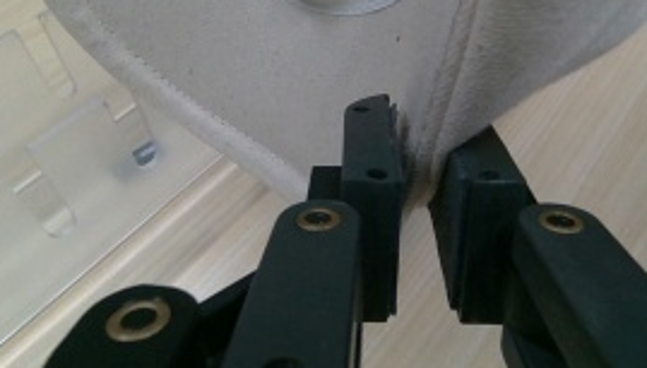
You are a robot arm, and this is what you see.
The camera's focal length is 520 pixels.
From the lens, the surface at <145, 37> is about 189mm away.
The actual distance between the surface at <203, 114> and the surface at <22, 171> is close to 105mm.
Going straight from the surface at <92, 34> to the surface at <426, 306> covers 155mm.
